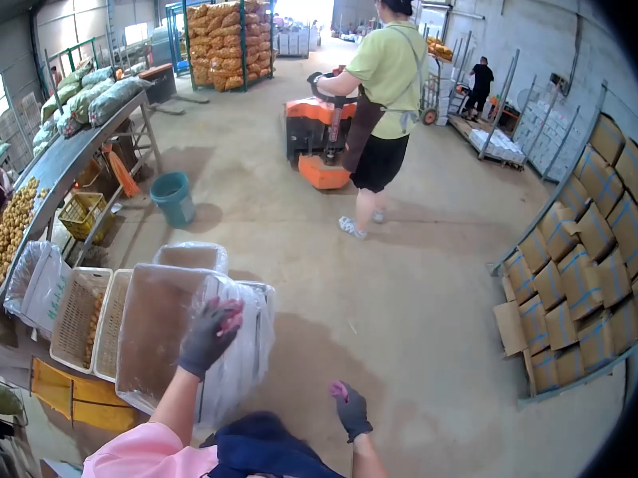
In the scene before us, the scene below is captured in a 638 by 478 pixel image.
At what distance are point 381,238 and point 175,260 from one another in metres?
1.494

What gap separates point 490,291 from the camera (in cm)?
175.9

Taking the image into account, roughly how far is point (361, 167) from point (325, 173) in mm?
689

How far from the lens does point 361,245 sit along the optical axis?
5.940ft

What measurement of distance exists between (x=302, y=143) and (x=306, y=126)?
0.159 metres

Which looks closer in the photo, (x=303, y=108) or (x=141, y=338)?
(x=141, y=338)

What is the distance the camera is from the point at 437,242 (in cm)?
203.0

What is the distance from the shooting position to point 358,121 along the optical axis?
1161mm

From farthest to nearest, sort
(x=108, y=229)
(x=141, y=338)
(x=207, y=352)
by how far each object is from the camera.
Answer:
(x=108, y=229) → (x=141, y=338) → (x=207, y=352)

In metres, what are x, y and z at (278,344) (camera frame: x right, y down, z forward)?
(-0.224, 0.612, 1.314)

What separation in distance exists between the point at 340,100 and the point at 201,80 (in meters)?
3.960

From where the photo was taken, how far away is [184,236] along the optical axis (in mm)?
1675

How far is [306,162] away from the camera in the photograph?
6.620ft

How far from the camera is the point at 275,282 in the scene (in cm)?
155.3

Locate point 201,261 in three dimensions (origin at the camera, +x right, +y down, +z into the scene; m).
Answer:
(-0.644, 0.128, 1.245)

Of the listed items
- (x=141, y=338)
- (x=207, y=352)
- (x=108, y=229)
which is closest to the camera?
(x=207, y=352)

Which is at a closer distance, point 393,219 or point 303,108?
point 303,108

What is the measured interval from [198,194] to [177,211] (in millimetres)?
389

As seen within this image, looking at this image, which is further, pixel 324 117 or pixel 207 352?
pixel 324 117

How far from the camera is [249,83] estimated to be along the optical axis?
11.293 feet

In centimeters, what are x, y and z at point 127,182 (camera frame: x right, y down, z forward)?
(-149.4, -44.7, 146.5)

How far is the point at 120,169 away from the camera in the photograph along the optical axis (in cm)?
140.6

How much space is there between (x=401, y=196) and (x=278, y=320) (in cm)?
173.8
